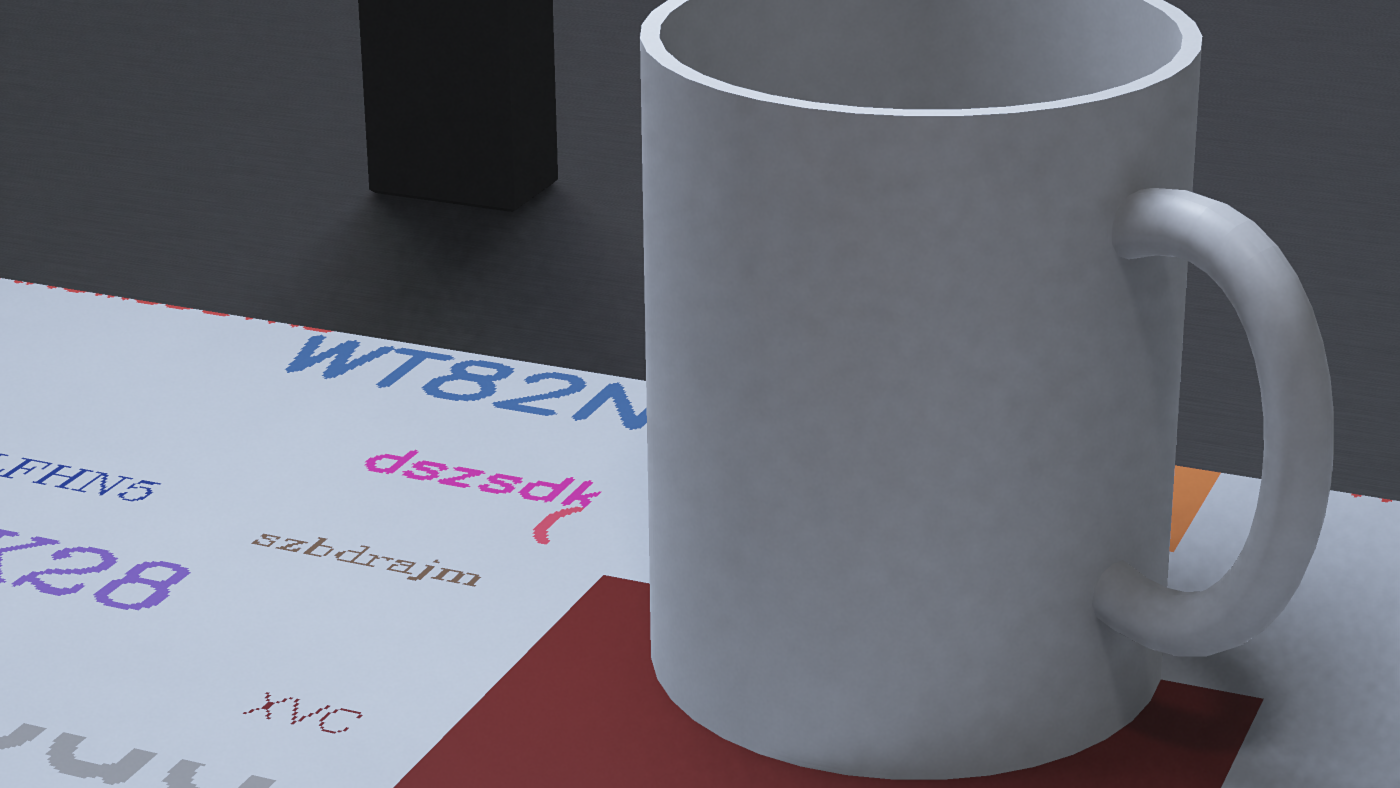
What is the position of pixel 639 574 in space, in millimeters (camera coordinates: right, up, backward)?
(-11, -33, -511)

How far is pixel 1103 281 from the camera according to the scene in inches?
16.55

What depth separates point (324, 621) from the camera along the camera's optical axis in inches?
19.50

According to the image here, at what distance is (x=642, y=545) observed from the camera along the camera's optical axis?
52.2 cm

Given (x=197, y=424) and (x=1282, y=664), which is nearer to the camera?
(x=1282, y=664)

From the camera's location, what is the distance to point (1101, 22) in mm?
467

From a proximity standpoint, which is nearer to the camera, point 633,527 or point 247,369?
point 633,527

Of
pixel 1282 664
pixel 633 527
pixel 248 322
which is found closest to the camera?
pixel 1282 664

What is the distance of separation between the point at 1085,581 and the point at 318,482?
17.2 centimetres

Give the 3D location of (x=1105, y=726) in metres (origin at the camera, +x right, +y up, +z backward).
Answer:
(0.065, -0.053, -0.455)

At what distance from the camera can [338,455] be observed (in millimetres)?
559

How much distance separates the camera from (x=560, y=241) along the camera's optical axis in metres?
2.439

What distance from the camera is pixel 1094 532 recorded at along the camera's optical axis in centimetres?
43.7

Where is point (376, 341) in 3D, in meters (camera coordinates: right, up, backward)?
(-0.070, 0.011, -0.614)

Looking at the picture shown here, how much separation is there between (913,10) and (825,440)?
0.094 metres

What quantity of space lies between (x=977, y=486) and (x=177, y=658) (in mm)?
147

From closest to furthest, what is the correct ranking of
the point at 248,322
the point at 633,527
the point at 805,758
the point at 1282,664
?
1. the point at 805,758
2. the point at 1282,664
3. the point at 633,527
4. the point at 248,322

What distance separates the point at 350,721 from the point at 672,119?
11.5 cm

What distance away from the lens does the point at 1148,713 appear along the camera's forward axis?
1.520 ft

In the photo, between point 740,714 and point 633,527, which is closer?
point 740,714

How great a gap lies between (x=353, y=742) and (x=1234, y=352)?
1.806m

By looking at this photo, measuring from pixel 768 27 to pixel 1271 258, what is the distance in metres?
0.109

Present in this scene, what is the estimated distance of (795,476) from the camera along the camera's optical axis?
1.409 feet
